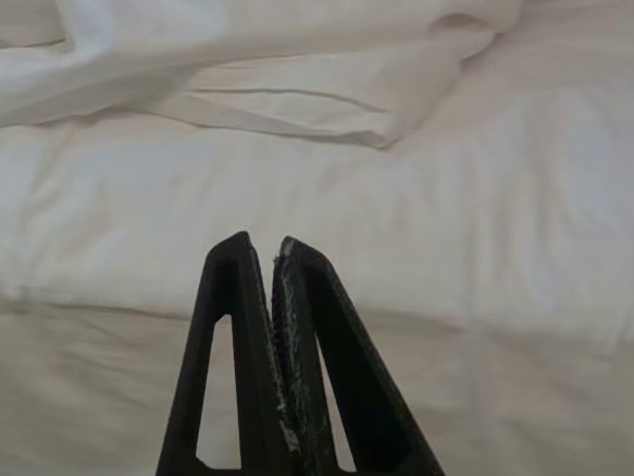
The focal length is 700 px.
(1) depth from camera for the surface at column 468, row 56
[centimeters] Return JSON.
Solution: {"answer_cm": 51.8}
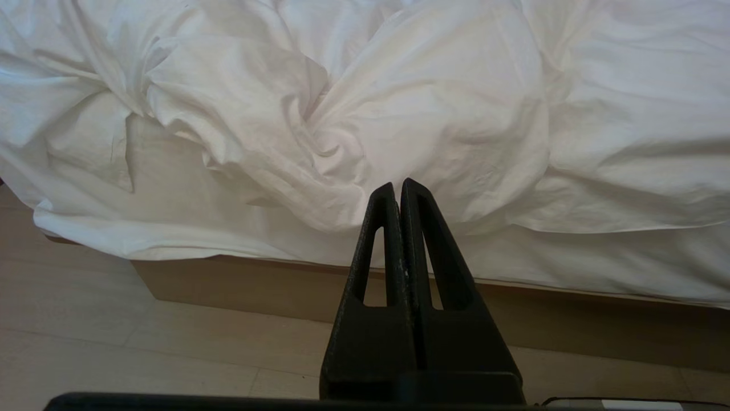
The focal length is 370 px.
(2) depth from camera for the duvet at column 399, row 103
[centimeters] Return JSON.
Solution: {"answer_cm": 36.4}
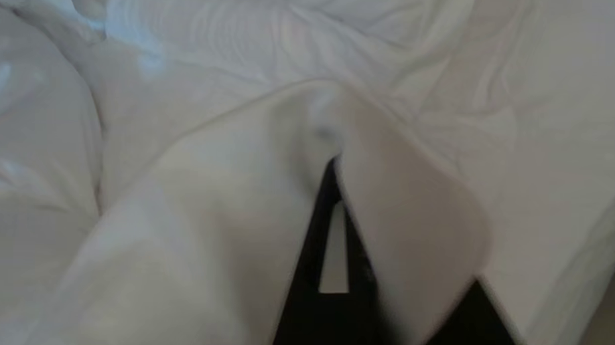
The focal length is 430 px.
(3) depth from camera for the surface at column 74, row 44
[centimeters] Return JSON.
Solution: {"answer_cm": 96.4}
